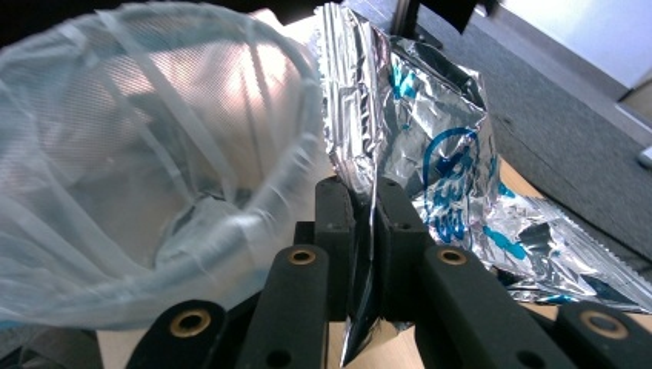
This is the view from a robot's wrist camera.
1. Would you say the point at column 245, row 46 lies more than 0.5 ft from where the camera is? Yes or no?
Yes.
2. Distance of the point at column 586, row 89 from the lens? (in feet)
4.9 ft.
3. Estimate how far from the lens the crumpled silver foil wrapper at column 415, row 131 is. (in feet)
0.4 ft.
